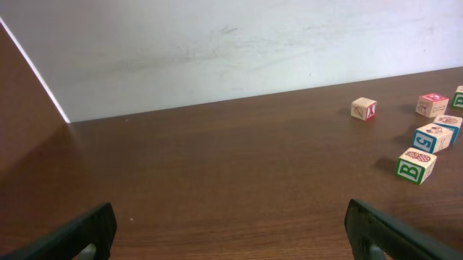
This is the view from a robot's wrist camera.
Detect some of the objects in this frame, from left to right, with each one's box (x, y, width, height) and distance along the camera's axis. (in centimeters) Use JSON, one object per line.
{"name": "wooden alphabet block", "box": [351, 98, 26, 23], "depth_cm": 43.0}
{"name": "wooden alphabet block", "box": [396, 148, 41, 36], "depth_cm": 28.7}
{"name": "wooden alphabet block", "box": [412, 124, 41, 30], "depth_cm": 32.4}
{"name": "wooden alphabet block", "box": [416, 93, 33, 25], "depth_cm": 40.1}

